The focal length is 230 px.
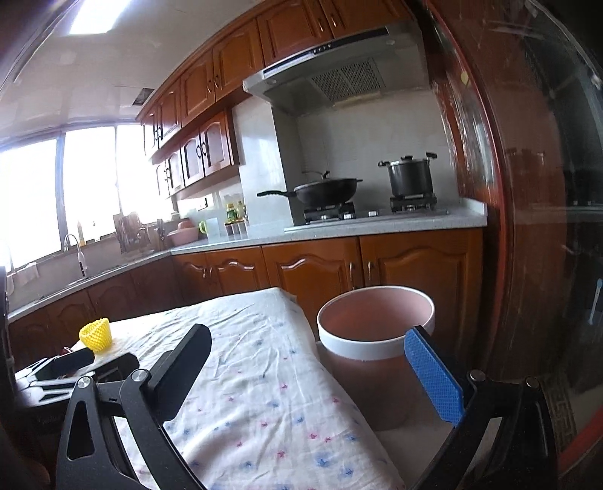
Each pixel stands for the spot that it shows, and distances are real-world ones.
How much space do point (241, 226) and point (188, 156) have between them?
74.0 cm

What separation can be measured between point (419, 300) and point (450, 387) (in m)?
0.36

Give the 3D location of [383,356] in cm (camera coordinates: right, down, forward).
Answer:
(10.2, 12.9, 27.5)

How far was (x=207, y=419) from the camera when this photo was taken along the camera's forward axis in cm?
20.2

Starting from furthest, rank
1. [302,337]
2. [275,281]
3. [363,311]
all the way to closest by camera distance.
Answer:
[275,281]
[363,311]
[302,337]

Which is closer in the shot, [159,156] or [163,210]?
[159,156]

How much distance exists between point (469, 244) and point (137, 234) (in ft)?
6.89

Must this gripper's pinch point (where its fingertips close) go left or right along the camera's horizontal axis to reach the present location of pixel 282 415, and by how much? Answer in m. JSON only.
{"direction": "left", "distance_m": 0.027}

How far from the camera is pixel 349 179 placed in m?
1.01

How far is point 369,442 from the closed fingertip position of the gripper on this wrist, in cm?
14.6

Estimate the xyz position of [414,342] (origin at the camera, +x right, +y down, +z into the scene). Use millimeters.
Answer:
(51, 40, 97)

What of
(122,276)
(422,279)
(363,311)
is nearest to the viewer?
(363,311)

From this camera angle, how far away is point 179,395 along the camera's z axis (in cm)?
7.1

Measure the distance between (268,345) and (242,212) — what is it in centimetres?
148.4

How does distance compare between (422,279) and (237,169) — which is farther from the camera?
(237,169)

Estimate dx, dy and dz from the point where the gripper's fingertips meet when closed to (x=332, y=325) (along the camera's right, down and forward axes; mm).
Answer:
(48, 89, 292)

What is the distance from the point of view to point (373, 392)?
1.001 ft

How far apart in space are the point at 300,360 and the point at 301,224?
913 mm

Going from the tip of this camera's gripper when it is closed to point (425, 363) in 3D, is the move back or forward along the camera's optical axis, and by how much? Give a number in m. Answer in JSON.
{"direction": "back", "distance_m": 0.045}

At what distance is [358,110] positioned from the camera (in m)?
1.13

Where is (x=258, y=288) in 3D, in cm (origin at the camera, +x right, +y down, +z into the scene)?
(-23.4, 14.8, 111.7)

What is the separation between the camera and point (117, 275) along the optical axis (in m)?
1.12

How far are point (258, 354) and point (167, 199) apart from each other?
7.445 feet

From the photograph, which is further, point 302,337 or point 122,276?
point 122,276

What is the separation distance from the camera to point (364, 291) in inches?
17.95

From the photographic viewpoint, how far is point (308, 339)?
36.9 cm

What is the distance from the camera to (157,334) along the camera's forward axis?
0.44m
